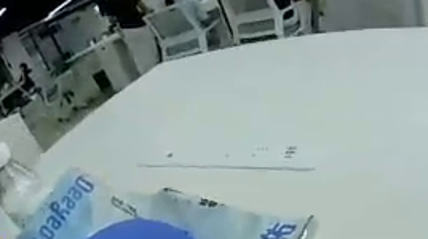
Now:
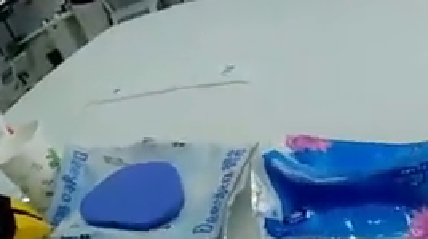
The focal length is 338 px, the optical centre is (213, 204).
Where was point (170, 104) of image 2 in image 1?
[218, 190]
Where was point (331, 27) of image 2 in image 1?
[390, 106]
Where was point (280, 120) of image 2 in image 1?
[333, 236]
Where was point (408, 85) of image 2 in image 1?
out of view
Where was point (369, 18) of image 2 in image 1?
out of view
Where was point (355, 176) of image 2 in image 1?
out of view
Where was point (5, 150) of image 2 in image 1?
hidden
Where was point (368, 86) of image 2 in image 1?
[427, 199]
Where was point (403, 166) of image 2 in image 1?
out of view
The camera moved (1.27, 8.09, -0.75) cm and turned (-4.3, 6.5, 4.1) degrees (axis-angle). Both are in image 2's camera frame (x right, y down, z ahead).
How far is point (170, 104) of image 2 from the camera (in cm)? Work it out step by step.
In image 1: (218, 190)
Lens distortion: too large to triangulate
Depth by eye: about 41.3 cm
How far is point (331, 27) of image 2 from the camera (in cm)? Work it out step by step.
In image 1: (390, 106)
Lens distortion: too large to triangulate
Depth by eye: about 43.7 cm
